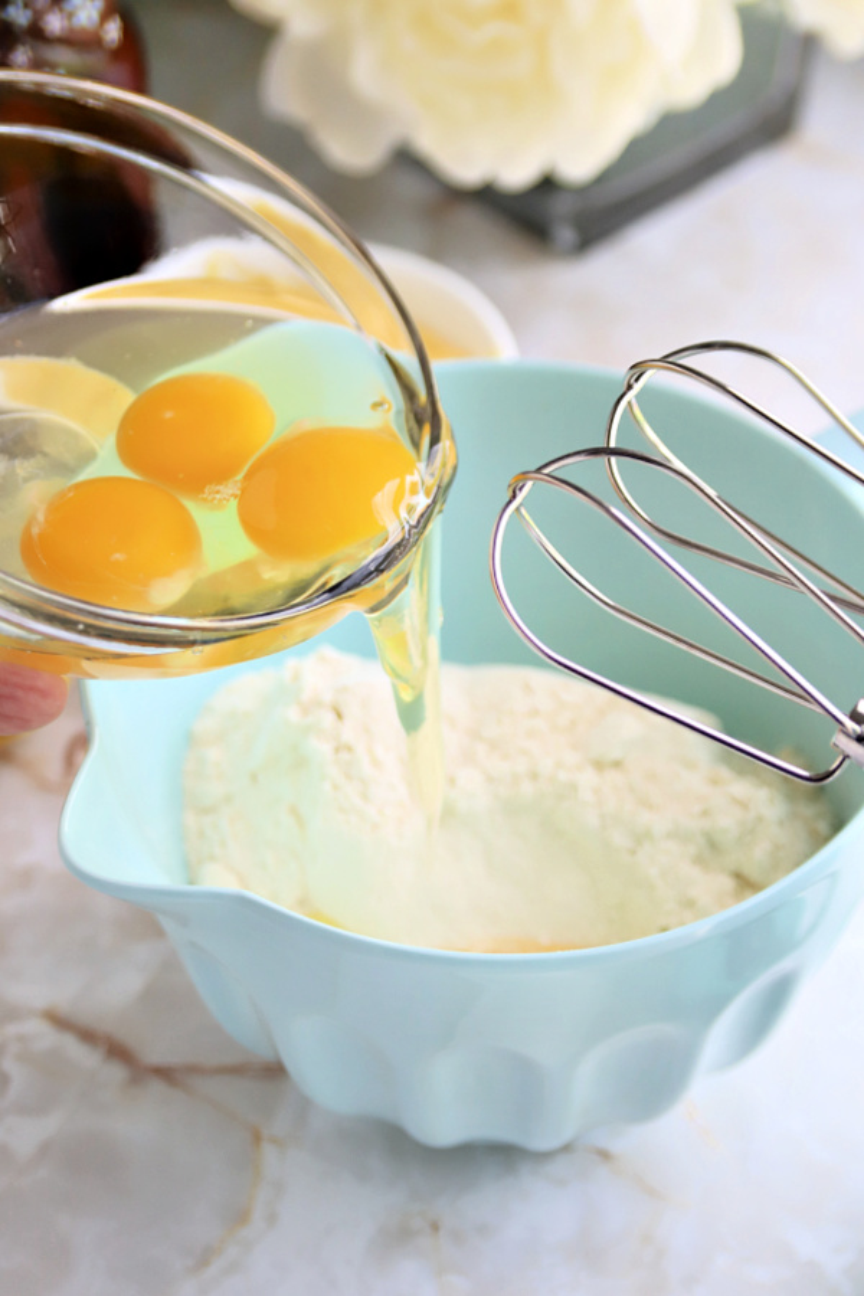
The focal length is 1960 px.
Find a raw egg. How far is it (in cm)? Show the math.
Position in the image: (114, 543)
Edge pixels: (22, 534), (200, 553)
Apparent size = √((200 - 22)² + (553 - 534)²) = 179 px
Real size ≈ 4.1 cm
Distance from the camera = focal length × real size / apparent size = 1960 × 4.1 / 179 = 44.9 cm
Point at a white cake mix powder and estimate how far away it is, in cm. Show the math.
Position in the image: (507, 815)
Edge pixels: (185, 786), (824, 838)
Apparent size = √((824 - 185)² + (838 - 786)²) = 641 px
Real size ≈ 15.8 cm
Distance from the camera = focal length × real size / apparent size = 1960 × 15.8 / 641 = 48.3 cm
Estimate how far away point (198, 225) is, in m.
0.50
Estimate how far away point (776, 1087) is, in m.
0.49
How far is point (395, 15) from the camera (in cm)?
62.4
